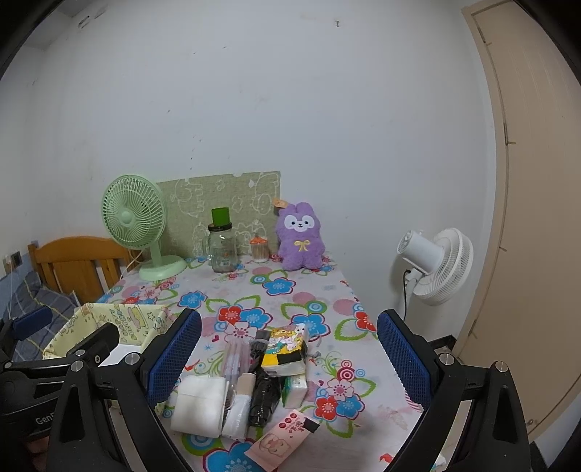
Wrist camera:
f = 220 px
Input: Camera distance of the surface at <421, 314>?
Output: 95.8 centimetres or so.
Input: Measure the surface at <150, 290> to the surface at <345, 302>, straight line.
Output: Somewhere around 51.4 centimetres.
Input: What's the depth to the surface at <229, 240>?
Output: It's about 63.0 centimetres away.
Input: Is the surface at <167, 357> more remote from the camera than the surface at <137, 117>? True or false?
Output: false
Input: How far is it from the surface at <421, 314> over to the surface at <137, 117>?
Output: Looks like 152.1 centimetres.
